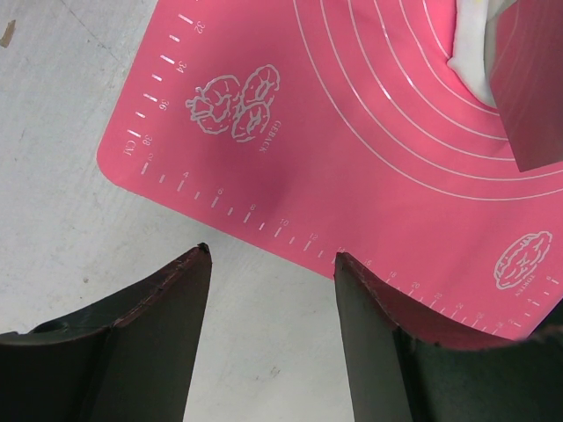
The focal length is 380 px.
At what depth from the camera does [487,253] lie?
9.27 inches

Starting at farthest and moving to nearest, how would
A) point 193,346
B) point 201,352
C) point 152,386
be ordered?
point 201,352
point 193,346
point 152,386

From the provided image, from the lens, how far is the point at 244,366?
0.246 meters

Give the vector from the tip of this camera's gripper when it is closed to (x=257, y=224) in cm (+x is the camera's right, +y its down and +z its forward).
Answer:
(-0.9, -1.1, 6.0)

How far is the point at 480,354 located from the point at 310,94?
163mm

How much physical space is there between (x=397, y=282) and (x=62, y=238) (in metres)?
0.193

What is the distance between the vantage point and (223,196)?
0.659ft

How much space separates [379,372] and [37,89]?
0.602 ft

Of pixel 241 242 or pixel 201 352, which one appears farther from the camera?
pixel 201 352

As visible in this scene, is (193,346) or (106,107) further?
(106,107)

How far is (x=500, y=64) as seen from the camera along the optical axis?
7.05 inches

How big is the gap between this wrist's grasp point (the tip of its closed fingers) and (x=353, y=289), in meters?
0.049

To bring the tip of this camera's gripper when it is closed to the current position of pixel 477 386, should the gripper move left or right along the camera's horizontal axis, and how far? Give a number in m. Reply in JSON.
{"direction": "right", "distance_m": 0.028}

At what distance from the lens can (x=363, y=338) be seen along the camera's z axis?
0.303 feet

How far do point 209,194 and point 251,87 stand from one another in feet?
0.191

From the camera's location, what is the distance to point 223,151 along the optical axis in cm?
19.2

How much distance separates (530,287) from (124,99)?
27.1 cm

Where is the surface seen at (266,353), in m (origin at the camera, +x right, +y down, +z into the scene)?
(-0.010, 0.092, 0.244)

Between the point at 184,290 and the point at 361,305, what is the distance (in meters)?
0.052

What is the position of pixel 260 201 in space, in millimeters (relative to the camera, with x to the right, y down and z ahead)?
(-11, -5, 205)

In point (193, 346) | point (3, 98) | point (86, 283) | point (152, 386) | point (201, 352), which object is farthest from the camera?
point (201, 352)

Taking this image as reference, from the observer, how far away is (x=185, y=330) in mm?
114

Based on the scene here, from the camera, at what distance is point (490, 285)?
0.803 feet

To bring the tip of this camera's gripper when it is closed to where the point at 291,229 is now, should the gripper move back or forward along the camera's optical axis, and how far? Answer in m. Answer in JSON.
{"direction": "forward", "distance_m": 0.064}

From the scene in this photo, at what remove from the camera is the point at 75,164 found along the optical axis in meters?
0.186

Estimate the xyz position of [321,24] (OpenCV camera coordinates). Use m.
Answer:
(0.018, -0.086, 0.175)

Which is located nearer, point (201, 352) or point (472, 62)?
point (472, 62)
